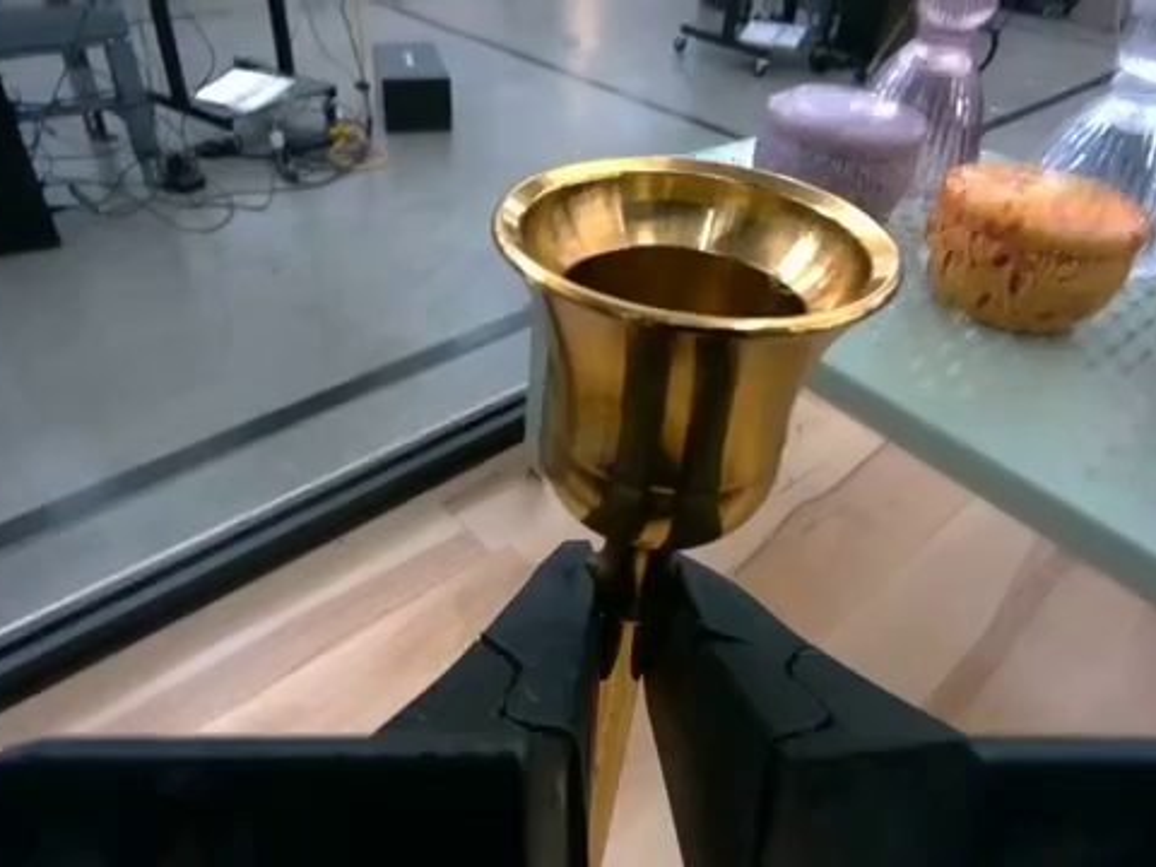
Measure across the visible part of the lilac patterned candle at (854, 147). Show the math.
True size ≈ 6.0 cm
Opposite edges: (766, 112), (914, 171)
Apparent size = √((914 − 766)² + (171 − 112)²) = 159 px
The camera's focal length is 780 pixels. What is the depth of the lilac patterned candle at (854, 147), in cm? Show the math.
Distance from the camera = focal length × true size ÷ apparent size = 780 × 6.0 ÷ 159 = 29.4 cm
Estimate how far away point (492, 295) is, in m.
2.389
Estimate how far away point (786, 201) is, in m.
0.095
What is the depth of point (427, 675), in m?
0.320
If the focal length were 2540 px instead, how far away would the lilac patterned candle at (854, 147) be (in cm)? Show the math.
Distance from the camera = focal length × true size ÷ apparent size = 2540 × 6.0 ÷ 159 = 95.8 cm
